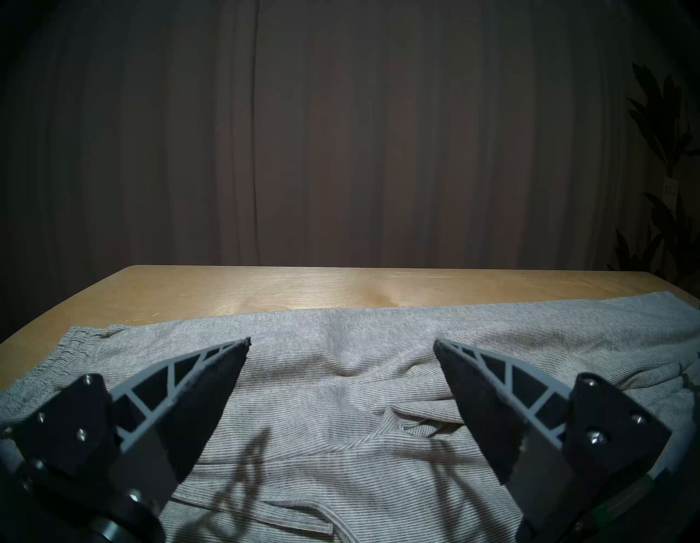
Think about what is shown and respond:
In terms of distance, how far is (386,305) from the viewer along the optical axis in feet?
1.099

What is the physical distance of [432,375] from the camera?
18.5 centimetres

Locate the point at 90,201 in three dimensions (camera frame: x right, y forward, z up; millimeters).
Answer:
(-1018, 881, 274)

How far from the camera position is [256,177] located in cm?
89.3

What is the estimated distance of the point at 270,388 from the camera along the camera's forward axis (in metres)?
0.176

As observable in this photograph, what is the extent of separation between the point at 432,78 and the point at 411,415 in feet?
3.323

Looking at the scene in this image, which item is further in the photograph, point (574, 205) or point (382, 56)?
point (574, 205)

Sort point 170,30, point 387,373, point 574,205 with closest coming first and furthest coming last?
point 387,373
point 170,30
point 574,205

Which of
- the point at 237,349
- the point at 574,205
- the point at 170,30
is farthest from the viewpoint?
the point at 574,205

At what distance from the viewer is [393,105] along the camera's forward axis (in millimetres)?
836

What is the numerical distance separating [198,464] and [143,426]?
97 mm

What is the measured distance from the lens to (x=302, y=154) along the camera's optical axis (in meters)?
0.876

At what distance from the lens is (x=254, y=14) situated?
726mm

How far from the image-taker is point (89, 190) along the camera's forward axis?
34.18 inches

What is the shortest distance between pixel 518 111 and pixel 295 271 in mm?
988

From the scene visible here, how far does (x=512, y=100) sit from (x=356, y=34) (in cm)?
58.3

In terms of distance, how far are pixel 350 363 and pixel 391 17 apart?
3.512 feet

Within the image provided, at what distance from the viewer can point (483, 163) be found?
0.899 m

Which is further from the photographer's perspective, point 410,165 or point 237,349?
point 410,165

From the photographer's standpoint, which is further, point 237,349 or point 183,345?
point 183,345

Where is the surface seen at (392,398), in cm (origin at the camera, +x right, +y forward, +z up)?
(3.0, 16.7, -8.3)

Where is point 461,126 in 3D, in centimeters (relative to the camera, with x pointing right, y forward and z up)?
(40.0, 86.0, 49.3)

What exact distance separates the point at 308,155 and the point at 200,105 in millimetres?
409
